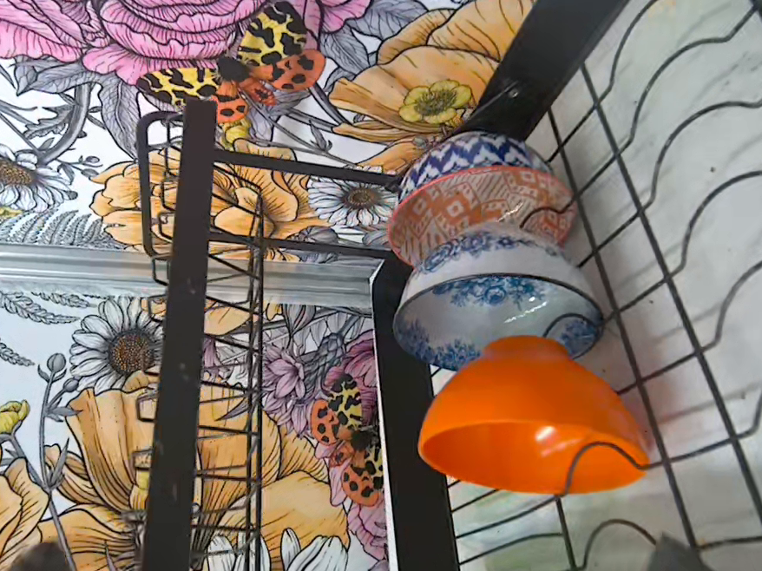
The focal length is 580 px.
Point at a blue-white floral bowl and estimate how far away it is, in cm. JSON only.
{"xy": [495, 287], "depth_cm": 30.7}
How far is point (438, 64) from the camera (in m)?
0.479
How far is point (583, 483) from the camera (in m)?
0.318
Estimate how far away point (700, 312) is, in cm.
26.6
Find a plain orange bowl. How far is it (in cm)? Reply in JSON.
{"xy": [523, 414], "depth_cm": 27.1}
